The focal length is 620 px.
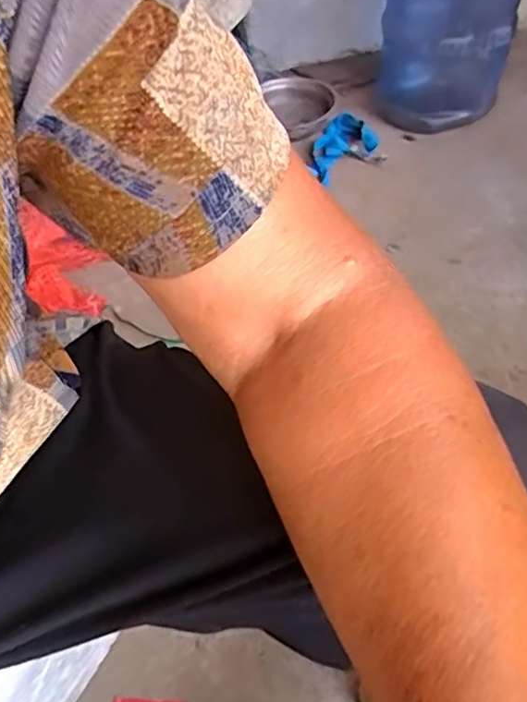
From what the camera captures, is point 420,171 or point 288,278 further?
point 420,171

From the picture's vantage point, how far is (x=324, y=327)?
0.201 m

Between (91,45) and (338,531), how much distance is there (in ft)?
0.501

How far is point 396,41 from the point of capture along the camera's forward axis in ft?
3.471

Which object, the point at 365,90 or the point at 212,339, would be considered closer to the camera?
the point at 212,339

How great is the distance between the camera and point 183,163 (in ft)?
0.601

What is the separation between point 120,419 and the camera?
0.304 metres

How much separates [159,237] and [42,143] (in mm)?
46

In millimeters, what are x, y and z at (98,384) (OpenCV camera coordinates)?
(-88, 18, 326)

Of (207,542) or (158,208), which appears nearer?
(158,208)

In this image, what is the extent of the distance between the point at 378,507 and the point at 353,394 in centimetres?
3.3

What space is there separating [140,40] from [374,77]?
1197 mm

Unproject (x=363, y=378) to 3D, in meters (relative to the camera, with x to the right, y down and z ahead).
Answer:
(0.030, 0.008, 0.188)

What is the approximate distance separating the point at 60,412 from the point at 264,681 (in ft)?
1.309

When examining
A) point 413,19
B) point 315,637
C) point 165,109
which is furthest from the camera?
point 413,19

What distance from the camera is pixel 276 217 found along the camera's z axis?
0.658 feet

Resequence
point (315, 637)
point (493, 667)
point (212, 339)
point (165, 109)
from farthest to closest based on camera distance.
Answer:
point (315, 637), point (212, 339), point (165, 109), point (493, 667)

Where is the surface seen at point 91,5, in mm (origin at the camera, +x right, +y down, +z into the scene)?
(-48, -96, 163)

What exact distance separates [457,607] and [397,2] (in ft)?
3.625

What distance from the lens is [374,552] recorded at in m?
0.171

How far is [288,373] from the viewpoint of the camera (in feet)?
0.676

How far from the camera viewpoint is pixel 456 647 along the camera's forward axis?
0.151 meters

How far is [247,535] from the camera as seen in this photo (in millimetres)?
261
